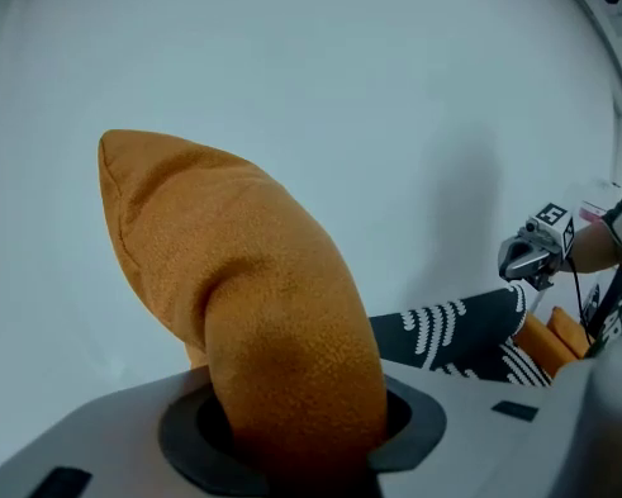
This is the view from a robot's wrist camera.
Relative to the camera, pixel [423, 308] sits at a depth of 679 mm.
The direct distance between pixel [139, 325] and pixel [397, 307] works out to 981 mm.
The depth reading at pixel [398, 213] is 527 mm.
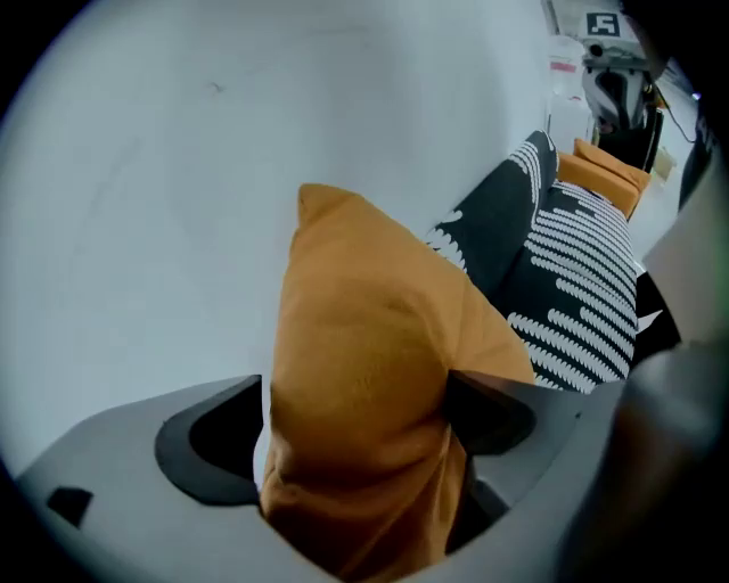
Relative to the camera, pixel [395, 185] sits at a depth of 181 mm.
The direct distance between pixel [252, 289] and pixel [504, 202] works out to 517 mm.
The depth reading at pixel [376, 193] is 174 mm.
